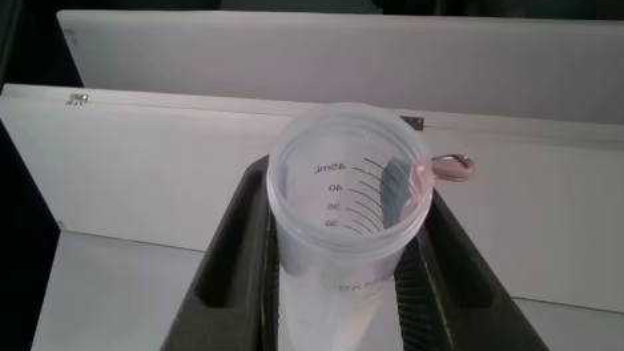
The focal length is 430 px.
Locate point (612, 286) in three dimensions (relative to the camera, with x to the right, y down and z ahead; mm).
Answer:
(609, 226, 891)

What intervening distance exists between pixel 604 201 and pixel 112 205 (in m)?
1.151

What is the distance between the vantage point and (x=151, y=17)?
1048 mm

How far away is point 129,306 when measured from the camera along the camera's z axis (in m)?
1.208

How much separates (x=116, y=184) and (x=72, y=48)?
0.393 metres

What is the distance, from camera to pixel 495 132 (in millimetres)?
768

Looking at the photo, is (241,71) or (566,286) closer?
(566,286)

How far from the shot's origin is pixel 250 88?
3.623 ft

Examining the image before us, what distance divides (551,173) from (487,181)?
0.105m

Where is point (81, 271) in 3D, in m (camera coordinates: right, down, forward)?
(-0.708, 0.296, 1.271)

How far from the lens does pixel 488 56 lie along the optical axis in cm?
93.7

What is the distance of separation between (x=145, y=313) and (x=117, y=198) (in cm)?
33.7

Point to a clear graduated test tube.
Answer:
(338, 270)

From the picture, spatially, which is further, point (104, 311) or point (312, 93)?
point (104, 311)

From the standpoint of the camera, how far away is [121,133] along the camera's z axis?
3.205 ft

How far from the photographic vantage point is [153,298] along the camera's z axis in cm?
119.8

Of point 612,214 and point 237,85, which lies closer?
point 612,214

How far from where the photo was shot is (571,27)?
89.6 cm
